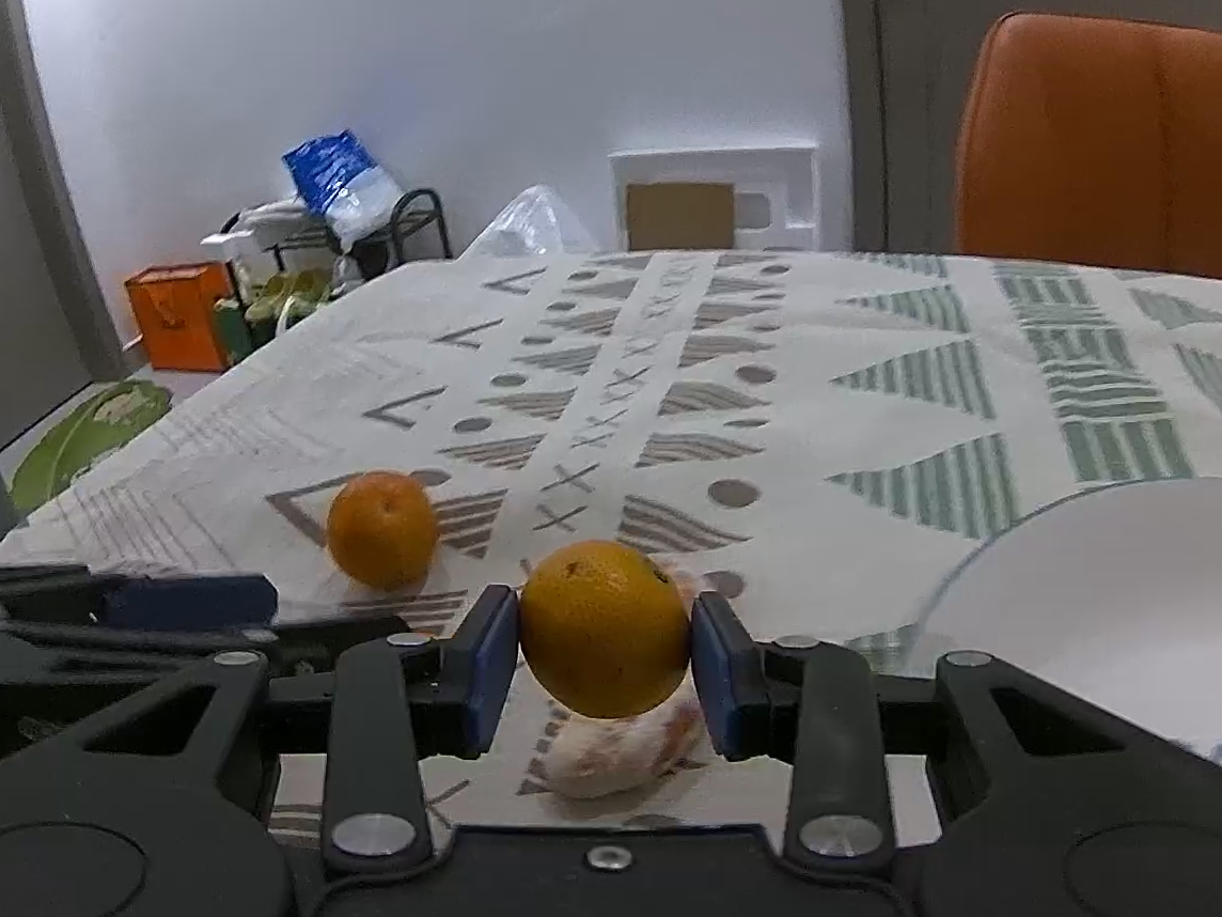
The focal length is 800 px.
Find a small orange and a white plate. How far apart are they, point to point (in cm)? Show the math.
Small orange: at (382, 531), depth ≈ 26.7 cm
White plate: at (1219, 614), depth ≈ 18.5 cm
Gap across the image ≈ 26.5 cm
Depth gap = 26.7 - 18.5 = 8.2 cm
Distance = sqrt(gap across the image^2 + depth gap^2) = sqrt(26.5^2 + 8.2^2) = 27.7 cm
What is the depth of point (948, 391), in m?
0.335
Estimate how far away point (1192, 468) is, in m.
0.260
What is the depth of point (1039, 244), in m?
0.596
